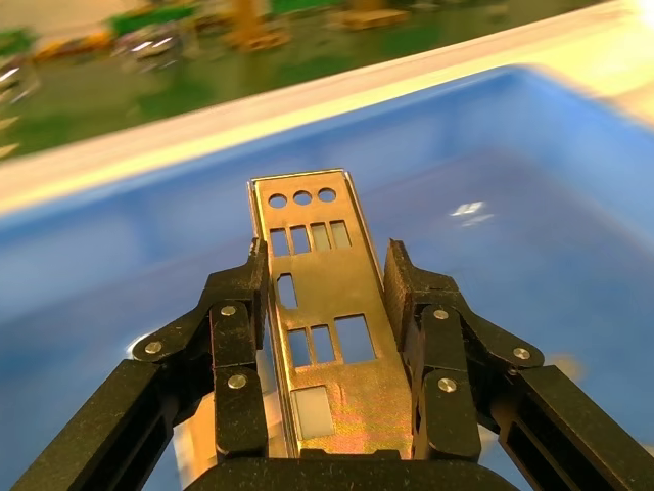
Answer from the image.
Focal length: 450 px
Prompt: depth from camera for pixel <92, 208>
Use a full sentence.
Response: Relative to the camera, pixel <92, 208> sits at a depth of 29 cm.

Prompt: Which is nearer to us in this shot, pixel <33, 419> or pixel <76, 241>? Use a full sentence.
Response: Between pixel <33, 419> and pixel <76, 241>, the one more in the foreground is pixel <33, 419>.

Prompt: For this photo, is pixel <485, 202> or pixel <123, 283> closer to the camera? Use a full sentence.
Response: Of pixel <485, 202> and pixel <123, 283>, nearest the camera position is pixel <123, 283>.

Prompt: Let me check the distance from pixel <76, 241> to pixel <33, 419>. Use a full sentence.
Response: The distance of pixel <76, 241> from pixel <33, 419> is about 11 cm.

